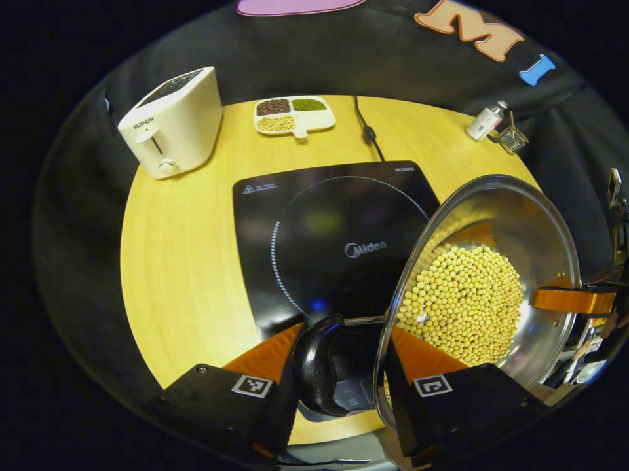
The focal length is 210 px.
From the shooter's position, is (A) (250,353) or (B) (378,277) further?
(B) (378,277)

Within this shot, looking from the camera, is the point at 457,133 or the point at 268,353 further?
the point at 457,133

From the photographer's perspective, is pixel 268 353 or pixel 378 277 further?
pixel 378 277

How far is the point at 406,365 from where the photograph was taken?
7.8cm

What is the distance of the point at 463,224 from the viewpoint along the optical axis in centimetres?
16.3

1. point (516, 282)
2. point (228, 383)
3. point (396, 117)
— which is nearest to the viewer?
point (228, 383)

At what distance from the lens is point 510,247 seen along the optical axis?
0.166 meters

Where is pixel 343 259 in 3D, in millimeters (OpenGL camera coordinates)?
(29, -28, -210)

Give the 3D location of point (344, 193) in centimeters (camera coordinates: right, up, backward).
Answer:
(3.4, 5.5, -23.9)

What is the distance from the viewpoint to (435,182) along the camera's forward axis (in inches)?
12.84

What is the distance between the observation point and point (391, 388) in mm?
73

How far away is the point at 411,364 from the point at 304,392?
2.45 inches

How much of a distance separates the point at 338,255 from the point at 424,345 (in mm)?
133

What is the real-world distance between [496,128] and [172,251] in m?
1.056

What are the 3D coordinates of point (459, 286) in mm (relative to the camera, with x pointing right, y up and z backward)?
(141, -57, -164)

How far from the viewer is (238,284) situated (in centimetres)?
23.0

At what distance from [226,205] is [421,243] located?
25.1 cm

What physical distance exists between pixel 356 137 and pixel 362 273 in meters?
0.295

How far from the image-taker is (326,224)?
0.735ft

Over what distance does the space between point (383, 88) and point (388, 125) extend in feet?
0.559

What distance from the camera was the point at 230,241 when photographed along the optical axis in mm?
252

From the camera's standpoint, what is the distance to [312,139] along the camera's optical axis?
1.102ft

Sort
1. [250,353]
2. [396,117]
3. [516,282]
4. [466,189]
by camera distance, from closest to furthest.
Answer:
[250,353], [466,189], [516,282], [396,117]
